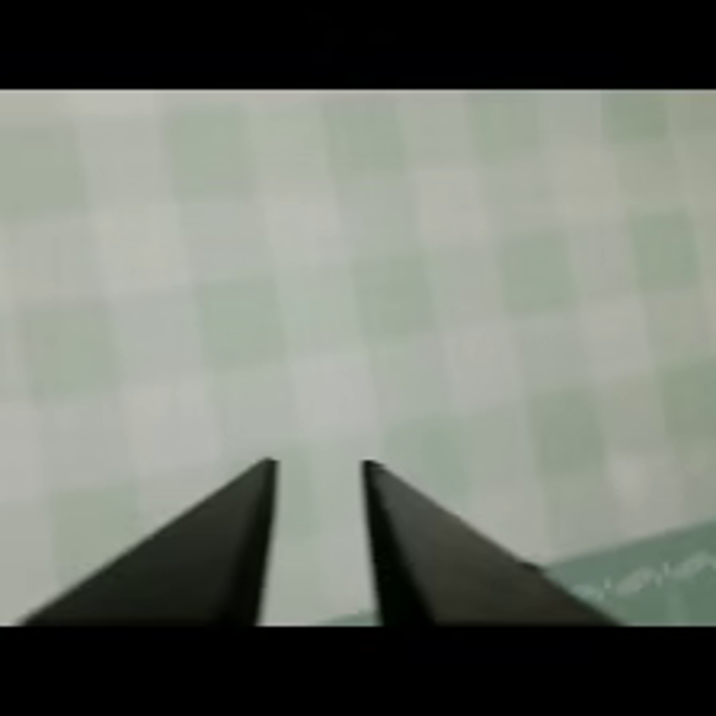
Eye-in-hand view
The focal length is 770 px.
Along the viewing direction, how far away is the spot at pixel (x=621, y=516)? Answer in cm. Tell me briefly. Somewhere near 39.8 cm.
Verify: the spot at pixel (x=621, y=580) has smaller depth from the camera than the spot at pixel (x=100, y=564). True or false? false
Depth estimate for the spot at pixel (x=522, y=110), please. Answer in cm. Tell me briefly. Looks like 40.4 cm.
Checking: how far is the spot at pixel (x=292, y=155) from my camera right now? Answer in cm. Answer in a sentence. I'd estimate 37.4 cm.
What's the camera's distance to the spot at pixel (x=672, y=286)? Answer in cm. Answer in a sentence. The spot at pixel (x=672, y=286) sits about 41.6 cm away.
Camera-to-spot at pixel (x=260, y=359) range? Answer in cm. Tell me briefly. 36.3 cm.
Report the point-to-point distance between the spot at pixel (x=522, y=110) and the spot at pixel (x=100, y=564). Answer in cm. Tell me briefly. roughly 30.8 cm
